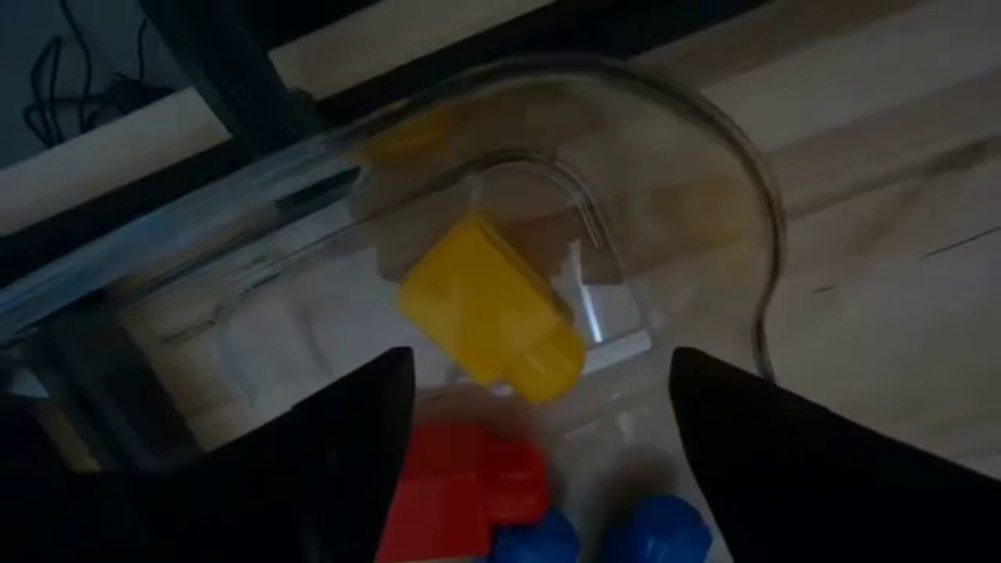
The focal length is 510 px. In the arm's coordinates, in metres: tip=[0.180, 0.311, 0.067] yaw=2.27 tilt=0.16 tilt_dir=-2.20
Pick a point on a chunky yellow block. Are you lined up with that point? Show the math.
Chunky yellow block: at (490, 305)
Where the gripper would land: (545, 333)
Offset right in the picture: about -0.016 m
Offset up in the picture: about 0.008 m
Picture right, in the arm's axes = (cos(yaw), sin(yaw)) = (cos(2.27), sin(2.27)) = (-0.644, 0.765)
Picture up, in the arm's axes = (-sin(yaw), cos(yaw)) = (-0.765, -0.644)
Move = offset right * picture right + offset up * picture up = -0.016 * (-0.644, 0.765) + 0.008 * (-0.765, -0.644) = (0.004, -0.017) m
Target = tip + move = (0.180, 0.311) + (0.004, -0.017) = (0.184, 0.294) m
Distance to move = sqrt(0.004^2 + (-0.017)^2) = 0.017 m
Lined up (within 0.02 m)? 0.017 < 0.02, so yes
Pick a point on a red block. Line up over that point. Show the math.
Red block: at (462, 485)
Where the gripper would land: (545, 333)
Offset right in the picture: about -0.025 m
Offset up in the picture: about -0.050 m
Picture right, in the arm's axes = (cos(yaw), sin(yaw)) = (cos(2.27), sin(2.27)) = (-0.644, 0.765)
Picture up, in the arm's axes = (-sin(yaw), cos(yaw)) = (-0.765, -0.644)
Move = offset right * picture right + offset up * picture up = -0.025 * (-0.644, 0.765) + (-0.050) * (-0.765, -0.644) = (0.054, 0.013) m
Target = tip + move = (0.180, 0.311) + (0.054, 0.013) = (0.234, 0.324) m
Distance to move = sqrt(0.054^2 + 0.013^2) = 0.056 m
Already lined up (within 0.02 m)? 0.056 >= 0.02, so no
